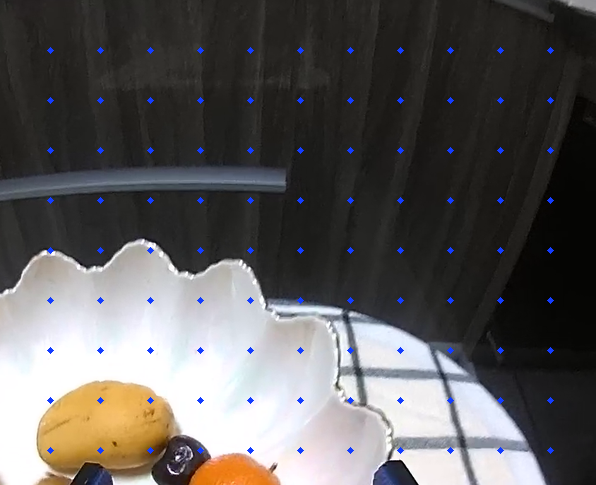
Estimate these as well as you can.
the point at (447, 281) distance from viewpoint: 0.771 metres
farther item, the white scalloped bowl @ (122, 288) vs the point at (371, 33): the point at (371, 33)
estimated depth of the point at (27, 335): 0.230 metres
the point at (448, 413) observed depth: 0.257 metres
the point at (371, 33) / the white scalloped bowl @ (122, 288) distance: 0.462 metres
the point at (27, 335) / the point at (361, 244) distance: 0.560 metres
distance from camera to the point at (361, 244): 0.717 metres
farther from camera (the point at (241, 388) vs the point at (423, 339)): the point at (423, 339)
